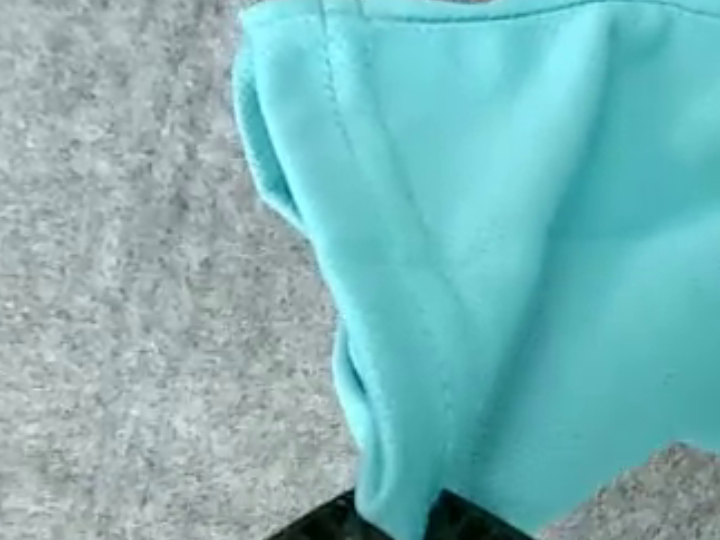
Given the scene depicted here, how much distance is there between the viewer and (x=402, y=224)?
15.5 centimetres

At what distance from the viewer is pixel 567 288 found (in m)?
0.165

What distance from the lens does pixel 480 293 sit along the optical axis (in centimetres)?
15.6

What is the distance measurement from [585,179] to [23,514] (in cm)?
14.8

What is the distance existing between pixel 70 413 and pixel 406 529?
0.357ft

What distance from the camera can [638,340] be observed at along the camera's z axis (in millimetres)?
167

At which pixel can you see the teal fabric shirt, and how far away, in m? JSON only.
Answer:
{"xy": [718, 226], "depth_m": 0.164}

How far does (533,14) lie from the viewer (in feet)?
0.516

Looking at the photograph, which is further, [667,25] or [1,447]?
[1,447]

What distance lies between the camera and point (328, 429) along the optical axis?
0.711ft

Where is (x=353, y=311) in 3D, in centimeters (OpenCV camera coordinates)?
(-0.1, 0.6, 14.8)

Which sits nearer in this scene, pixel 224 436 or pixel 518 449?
pixel 518 449

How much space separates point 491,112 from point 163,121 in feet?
0.222

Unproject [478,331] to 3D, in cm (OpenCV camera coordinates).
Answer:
(1.8, 0.9, 15.6)

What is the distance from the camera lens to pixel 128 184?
20.0 centimetres

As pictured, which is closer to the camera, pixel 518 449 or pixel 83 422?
pixel 518 449

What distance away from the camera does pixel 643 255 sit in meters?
0.166

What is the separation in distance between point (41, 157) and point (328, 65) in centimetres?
7.1
